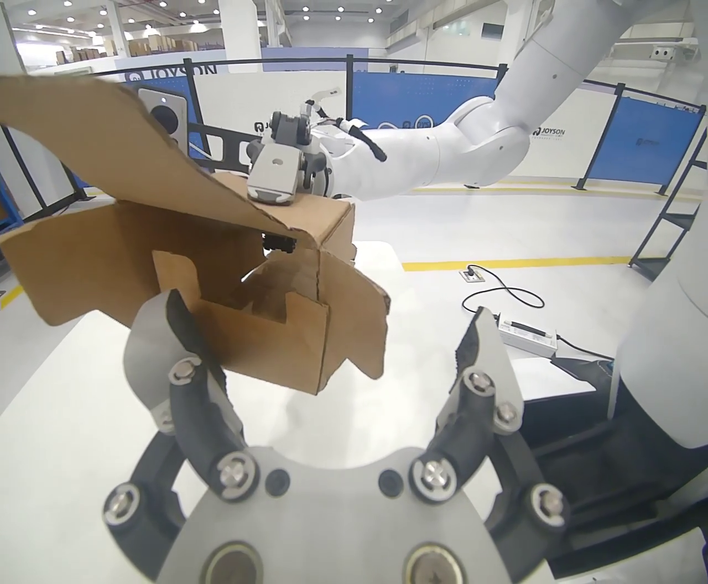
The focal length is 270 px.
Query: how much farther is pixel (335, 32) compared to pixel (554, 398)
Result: 4.49 m
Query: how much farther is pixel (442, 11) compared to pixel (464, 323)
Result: 2.76 m
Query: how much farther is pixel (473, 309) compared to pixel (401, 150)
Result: 1.06 m
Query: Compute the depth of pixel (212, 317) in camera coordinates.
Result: 0.12 m
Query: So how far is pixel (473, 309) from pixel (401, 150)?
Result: 1.27 m
